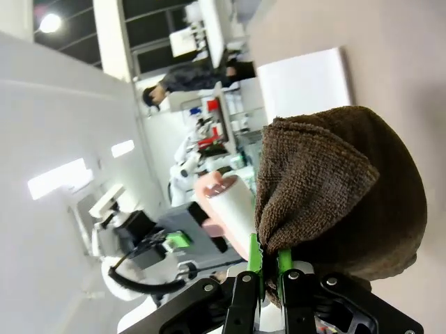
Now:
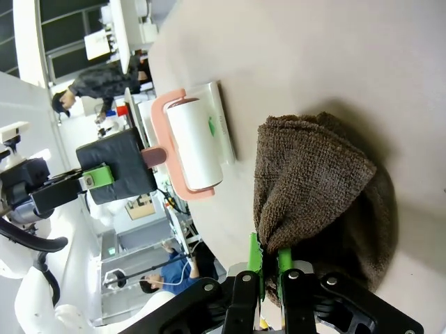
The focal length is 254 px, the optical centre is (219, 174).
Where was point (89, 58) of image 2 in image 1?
[174, 55]
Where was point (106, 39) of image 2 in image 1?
[192, 37]
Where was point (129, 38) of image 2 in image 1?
[223, 32]
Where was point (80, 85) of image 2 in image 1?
[171, 80]
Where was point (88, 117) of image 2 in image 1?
[173, 113]
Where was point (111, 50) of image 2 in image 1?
[197, 48]
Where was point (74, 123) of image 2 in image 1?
[160, 119]
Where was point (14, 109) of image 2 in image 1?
[99, 100]
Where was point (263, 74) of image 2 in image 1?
[394, 34]
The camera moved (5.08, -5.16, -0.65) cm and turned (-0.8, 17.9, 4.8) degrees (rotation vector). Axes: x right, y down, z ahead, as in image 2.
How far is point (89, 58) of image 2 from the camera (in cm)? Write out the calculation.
Match in image 1: (174, 55)
Lens distortion: too large to triangulate
Depth ≈ 396.5 cm
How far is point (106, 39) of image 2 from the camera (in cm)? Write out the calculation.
Match in image 1: (192, 37)
Lens distortion: too large to triangulate
Depth ≈ 401.7 cm
